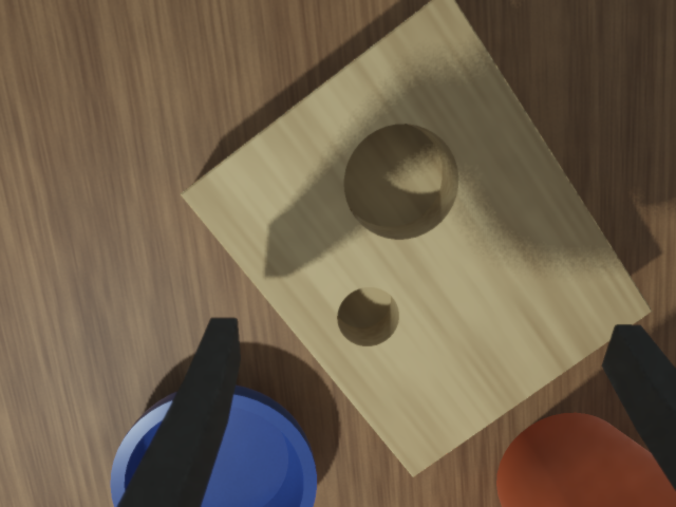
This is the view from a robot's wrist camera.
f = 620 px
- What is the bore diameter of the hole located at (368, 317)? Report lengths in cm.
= 1.9
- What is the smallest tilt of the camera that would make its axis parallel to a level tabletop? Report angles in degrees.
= 76
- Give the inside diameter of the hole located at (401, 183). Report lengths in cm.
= 3.3
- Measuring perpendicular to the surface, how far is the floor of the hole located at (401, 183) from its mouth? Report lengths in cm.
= 2.0
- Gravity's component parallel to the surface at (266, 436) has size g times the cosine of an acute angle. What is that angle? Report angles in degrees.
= 90
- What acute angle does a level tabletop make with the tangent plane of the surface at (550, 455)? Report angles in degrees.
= 83
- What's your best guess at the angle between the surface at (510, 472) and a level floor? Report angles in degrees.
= 83
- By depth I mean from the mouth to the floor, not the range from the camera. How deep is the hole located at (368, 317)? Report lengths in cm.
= 1.6
